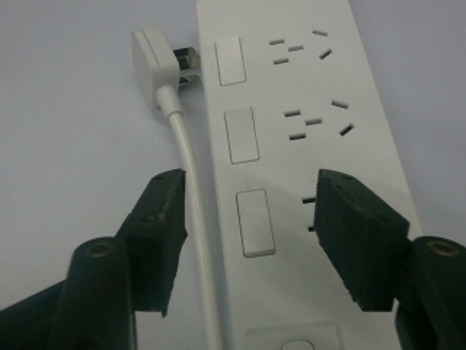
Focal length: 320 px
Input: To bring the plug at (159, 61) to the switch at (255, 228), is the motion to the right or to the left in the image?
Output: right
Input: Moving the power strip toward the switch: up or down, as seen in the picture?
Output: down
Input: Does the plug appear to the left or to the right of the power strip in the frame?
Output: left
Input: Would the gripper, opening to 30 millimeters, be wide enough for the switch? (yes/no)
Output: Yes.
